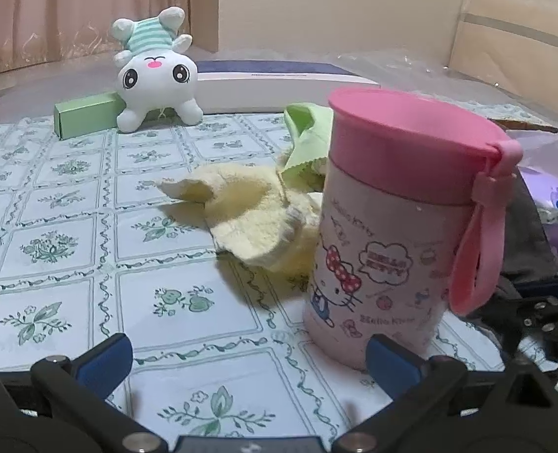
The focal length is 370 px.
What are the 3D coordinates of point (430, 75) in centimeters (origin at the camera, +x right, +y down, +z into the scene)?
(59.8, -59.4, 127.3)

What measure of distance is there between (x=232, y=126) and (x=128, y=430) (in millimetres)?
515

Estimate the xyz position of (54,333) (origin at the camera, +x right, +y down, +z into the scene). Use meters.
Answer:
(-0.137, 0.065, 0.188)

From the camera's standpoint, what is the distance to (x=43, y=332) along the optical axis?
7.35 inches

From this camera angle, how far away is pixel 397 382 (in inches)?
4.06

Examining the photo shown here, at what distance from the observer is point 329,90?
60.7 centimetres

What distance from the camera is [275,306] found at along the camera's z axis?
0.762 feet

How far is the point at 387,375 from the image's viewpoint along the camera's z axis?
10.9 centimetres

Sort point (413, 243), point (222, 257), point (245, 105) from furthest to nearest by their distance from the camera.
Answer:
point (245, 105)
point (222, 257)
point (413, 243)

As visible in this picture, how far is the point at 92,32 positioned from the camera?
165.3cm

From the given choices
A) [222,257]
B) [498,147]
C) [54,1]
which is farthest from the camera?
[54,1]

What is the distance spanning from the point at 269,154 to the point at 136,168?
6.30 inches

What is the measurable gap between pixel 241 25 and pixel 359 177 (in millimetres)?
1379

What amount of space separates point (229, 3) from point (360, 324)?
1403 millimetres

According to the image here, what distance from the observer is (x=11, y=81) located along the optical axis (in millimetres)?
1195

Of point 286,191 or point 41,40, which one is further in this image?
point 41,40

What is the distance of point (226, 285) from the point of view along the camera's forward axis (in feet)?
0.80

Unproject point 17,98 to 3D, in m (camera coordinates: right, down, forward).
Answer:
(-0.652, -0.340, 0.722)

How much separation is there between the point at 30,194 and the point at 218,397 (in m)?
0.31

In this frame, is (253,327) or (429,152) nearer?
(429,152)

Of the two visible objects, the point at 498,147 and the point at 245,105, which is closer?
the point at 498,147

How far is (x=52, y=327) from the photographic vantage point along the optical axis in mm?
192

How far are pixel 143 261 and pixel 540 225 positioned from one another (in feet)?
1.03
